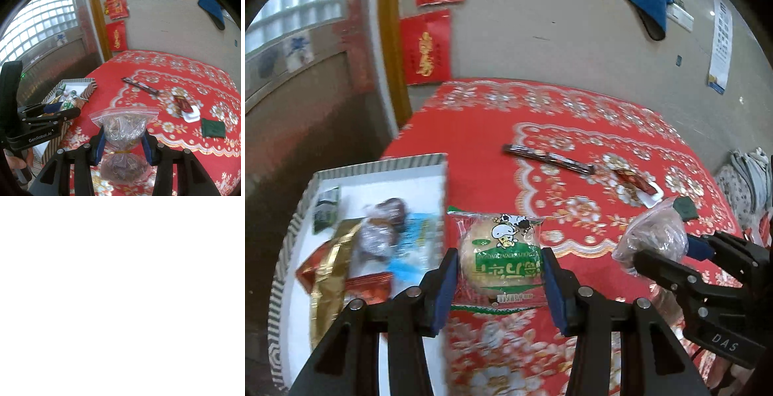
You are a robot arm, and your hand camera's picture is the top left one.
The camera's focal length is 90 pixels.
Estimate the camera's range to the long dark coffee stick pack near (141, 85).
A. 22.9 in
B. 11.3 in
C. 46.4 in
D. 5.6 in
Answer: B
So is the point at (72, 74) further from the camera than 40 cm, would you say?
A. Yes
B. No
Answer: A
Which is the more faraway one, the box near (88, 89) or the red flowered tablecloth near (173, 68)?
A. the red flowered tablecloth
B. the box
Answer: A
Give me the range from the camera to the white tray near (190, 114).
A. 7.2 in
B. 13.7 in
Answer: A
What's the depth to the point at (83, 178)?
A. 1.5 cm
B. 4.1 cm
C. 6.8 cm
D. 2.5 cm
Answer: B
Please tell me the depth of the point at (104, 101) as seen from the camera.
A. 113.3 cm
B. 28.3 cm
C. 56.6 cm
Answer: B
